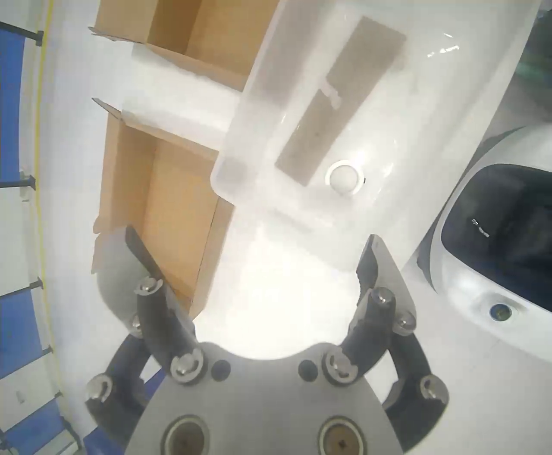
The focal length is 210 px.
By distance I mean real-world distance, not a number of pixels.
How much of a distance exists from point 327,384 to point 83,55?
100.58 inches

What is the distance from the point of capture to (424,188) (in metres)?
0.25

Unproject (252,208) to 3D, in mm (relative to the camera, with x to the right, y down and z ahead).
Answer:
(-18, -23, 244)

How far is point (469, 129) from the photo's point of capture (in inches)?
8.52

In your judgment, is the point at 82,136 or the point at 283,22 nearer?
the point at 283,22

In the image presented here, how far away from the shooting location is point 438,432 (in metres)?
0.92

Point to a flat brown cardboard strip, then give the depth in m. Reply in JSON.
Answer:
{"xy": [340, 95], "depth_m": 0.263}

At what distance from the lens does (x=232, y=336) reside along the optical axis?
422mm

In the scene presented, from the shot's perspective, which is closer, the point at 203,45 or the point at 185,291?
the point at 203,45

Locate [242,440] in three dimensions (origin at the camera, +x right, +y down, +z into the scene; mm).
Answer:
(-6, 52, 47)

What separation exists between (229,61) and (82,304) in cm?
308.9

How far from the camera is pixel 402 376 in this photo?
0.07m

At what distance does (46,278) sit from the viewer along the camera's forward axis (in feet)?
8.52

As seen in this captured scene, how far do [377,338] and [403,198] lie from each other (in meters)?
0.24

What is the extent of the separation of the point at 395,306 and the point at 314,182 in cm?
24.0

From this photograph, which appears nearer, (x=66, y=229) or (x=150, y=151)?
(x=150, y=151)

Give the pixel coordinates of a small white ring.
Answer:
(345, 178)

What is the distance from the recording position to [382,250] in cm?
10.2

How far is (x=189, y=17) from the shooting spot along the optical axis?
309 millimetres
